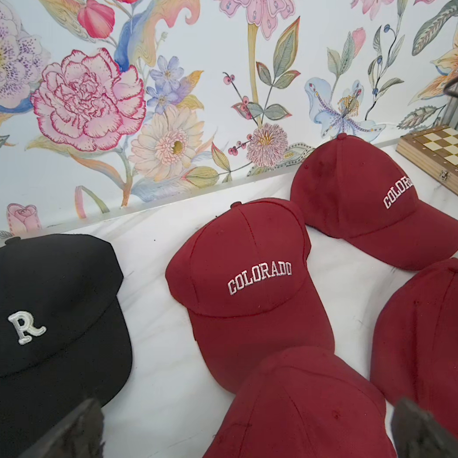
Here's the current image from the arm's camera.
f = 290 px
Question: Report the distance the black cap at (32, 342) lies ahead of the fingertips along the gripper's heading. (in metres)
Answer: Roughly 0.165m.

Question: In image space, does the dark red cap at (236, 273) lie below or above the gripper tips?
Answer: In the 2D image, the dark red cap at (236, 273) is above the gripper tips.

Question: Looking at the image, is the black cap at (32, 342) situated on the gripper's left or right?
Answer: Confirmed: left.

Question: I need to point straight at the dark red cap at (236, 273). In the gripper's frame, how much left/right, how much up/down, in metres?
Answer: You'd move 0.013m to the left and 0.080m down.

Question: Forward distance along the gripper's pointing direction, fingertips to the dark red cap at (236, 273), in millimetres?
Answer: Around 216mm to go.

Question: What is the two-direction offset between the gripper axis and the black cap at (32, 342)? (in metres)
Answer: Move the gripper 0.220m to the left and 0.127m down.

